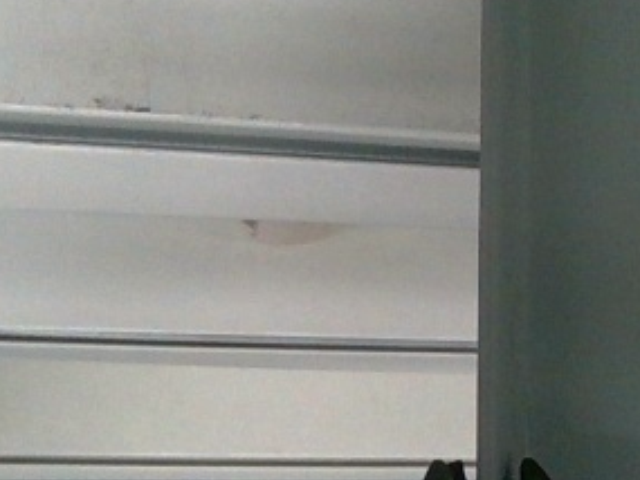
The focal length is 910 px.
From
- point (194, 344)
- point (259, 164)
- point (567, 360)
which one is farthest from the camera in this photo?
point (194, 344)

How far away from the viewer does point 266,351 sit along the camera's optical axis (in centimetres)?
52.7

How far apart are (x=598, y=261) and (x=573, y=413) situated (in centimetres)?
2.0

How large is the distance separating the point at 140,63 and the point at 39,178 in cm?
4.1

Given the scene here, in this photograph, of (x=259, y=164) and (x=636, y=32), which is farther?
(x=259, y=164)

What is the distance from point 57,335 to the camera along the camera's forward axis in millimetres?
521

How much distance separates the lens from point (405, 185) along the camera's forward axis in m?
0.250

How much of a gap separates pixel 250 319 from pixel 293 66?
0.292 metres

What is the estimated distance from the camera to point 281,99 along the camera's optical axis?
0.251 metres

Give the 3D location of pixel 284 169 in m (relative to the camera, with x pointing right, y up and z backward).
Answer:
(-0.009, 0.019, -0.247)

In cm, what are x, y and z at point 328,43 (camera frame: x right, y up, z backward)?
(0.3, 5.5, -25.7)

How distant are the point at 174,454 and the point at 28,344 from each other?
261mm

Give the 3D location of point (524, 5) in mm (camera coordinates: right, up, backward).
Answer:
(27, 31, -120)

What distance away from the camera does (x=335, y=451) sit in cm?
75.4

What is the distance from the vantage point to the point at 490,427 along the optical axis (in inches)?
3.44

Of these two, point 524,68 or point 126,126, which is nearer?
point 524,68

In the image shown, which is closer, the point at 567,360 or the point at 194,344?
the point at 567,360

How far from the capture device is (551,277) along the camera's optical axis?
111 mm

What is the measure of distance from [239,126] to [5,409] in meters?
0.582

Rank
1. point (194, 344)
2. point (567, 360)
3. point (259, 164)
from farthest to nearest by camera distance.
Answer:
point (194, 344), point (259, 164), point (567, 360)

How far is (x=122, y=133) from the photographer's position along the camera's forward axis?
0.249 meters

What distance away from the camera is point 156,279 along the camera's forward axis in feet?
1.744

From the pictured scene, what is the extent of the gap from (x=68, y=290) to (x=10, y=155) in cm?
29.3
